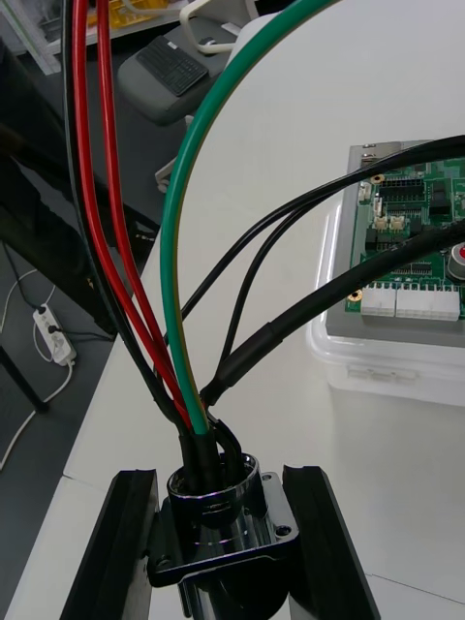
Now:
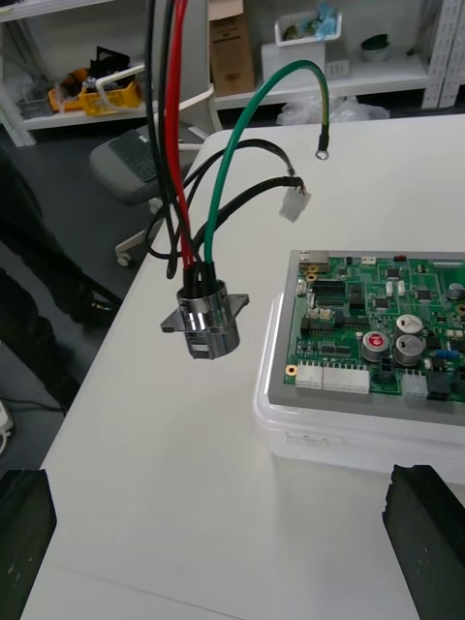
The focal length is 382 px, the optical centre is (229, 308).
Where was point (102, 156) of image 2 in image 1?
[130, 72]
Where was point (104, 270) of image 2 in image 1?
[145, 200]
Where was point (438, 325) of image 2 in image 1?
out of view
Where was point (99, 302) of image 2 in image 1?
[143, 233]
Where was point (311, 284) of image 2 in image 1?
[378, 186]
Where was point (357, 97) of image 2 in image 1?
out of view
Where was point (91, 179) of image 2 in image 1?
[123, 102]
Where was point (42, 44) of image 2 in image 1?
out of view
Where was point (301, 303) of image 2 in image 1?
[365, 211]
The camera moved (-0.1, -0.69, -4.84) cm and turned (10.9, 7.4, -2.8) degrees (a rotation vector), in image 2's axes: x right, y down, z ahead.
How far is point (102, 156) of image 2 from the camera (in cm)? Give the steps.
Match in image 1: (130, 72)
Lens distortion: small
With the camera's turn undone = (130, 72) rotated by (-10.9, -7.4, 2.8) degrees = (97, 151)
Shift in x = 97 - 102 = -5 px, too small to triangulate
Depth by eye ≈ 154.4 cm
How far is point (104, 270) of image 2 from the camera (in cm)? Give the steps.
Match in image 1: (145, 200)
Lens distortion: small
With the camera's turn undone = (145, 200) rotated by (-10.9, -7.4, 2.8) degrees = (99, 268)
Shift in x = 99 - 104 = -5 px, too small to triangulate
Depth by eye ≈ 175.1 cm
